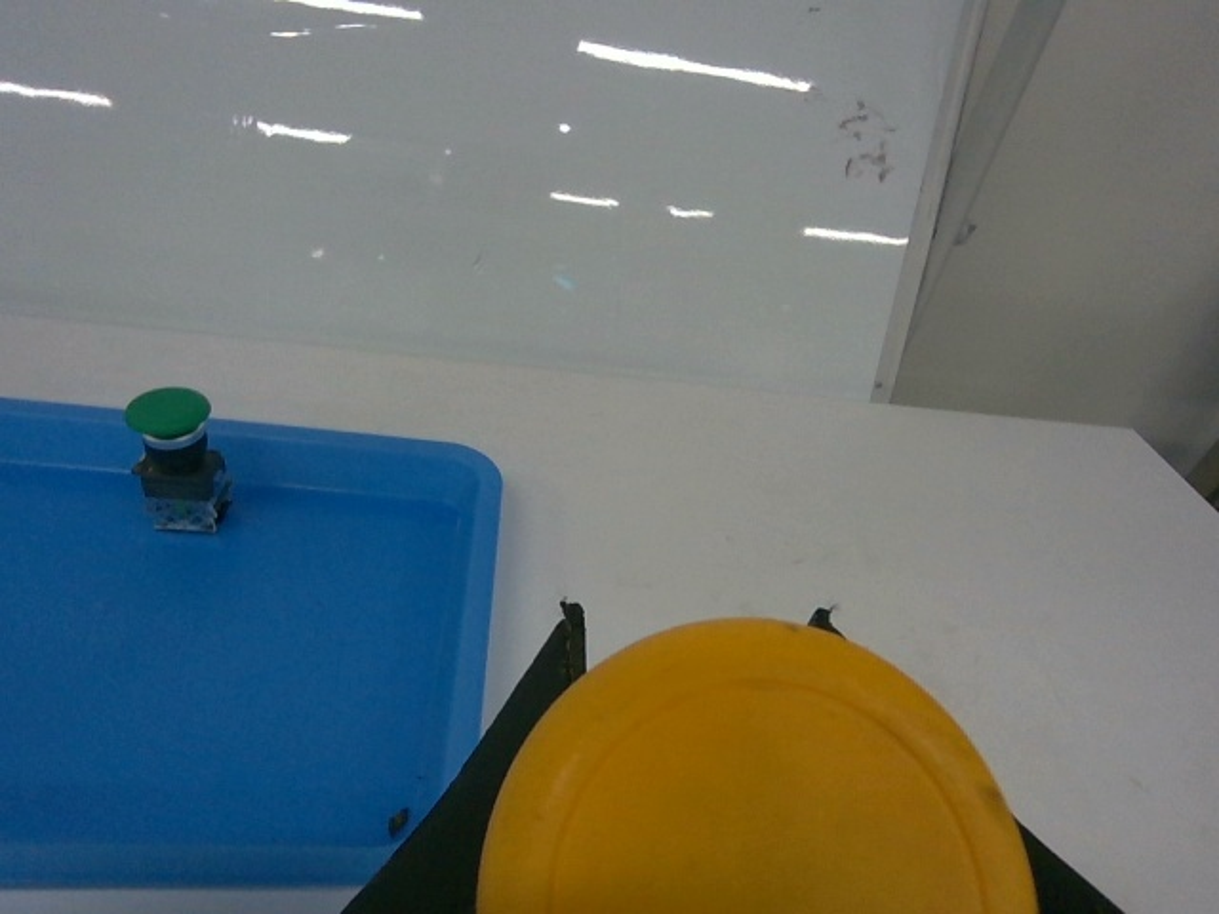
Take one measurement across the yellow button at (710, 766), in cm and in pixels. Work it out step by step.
Physical size: about 4.1 cm
Edge pixels: (513, 766), (987, 766)
Size in pixels = 987 - 513 = 474 px
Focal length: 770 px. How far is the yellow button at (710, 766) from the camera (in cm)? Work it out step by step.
Distance from the camera = focal length * physical size / size in pixels = 770 * 4.1 / 474 = 6.7 cm
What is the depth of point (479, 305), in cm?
61.3
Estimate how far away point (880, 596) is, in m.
0.49
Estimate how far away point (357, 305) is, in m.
0.60
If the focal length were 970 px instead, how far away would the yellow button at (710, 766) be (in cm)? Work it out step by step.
Distance from the camera = focal length * physical size / size in pixels = 970 * 4.1 / 474 = 8.4 cm
